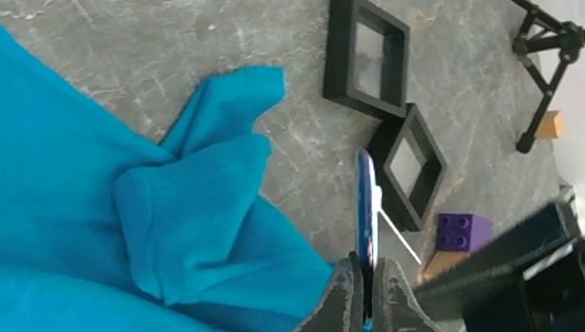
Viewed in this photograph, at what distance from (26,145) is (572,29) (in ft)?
1.71

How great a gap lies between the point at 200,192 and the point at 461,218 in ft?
0.92

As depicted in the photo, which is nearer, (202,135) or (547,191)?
(202,135)

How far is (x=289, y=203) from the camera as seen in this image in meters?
0.38

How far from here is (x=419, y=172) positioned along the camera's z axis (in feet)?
1.59

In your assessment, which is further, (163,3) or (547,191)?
(547,191)

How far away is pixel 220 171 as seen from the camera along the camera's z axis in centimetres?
29.0

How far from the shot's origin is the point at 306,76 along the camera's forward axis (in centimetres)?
39.3

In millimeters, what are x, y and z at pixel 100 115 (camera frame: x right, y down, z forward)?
(-83, -22, 286)

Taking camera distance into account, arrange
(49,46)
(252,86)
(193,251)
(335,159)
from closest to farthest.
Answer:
1. (193,251)
2. (49,46)
3. (252,86)
4. (335,159)

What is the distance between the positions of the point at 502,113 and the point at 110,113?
43.3 centimetres

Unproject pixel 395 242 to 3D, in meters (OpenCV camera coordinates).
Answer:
(0.078, 0.058, 0.459)

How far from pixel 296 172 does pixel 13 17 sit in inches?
6.92

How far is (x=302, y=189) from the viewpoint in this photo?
1.275ft

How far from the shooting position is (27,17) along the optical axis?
270 millimetres

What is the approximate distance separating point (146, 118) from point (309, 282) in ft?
0.40

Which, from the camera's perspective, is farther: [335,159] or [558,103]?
[558,103]

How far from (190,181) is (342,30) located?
16.8cm

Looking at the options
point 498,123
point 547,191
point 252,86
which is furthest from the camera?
point 547,191

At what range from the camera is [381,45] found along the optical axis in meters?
0.45

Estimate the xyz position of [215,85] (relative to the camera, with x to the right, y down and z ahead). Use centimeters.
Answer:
(-3.8, -4.1, 32.5)

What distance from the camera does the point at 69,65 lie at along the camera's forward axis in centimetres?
28.2

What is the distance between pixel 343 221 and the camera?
0.42 m
